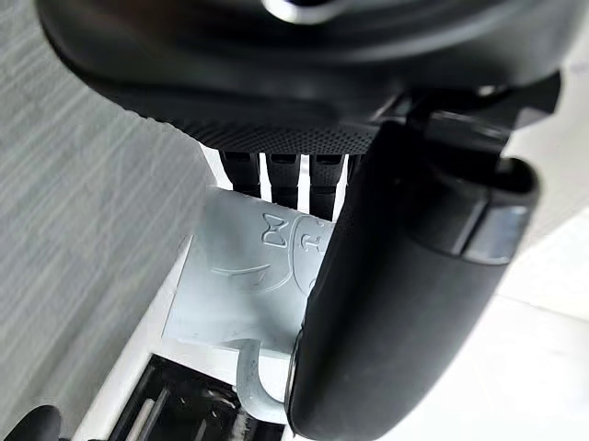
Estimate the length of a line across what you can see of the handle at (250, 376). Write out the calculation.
Actual size ≈ 2.7 cm
Edge pixels: (240, 348), (268, 422)
Apparent size = √((268 − 240)² + (422 − 348)²) = 79 px
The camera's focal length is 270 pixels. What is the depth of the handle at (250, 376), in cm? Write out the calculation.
Depth = focal length × actual size / apparent size = 270 × 2.7 / 79 = 9.2 cm
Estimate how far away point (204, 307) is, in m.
0.10
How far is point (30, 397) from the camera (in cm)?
78.5
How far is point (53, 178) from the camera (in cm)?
70.3
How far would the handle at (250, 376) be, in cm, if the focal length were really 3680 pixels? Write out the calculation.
Depth = focal length × actual size / apparent size = 3680 × 2.7 / 79 = 125.8 cm
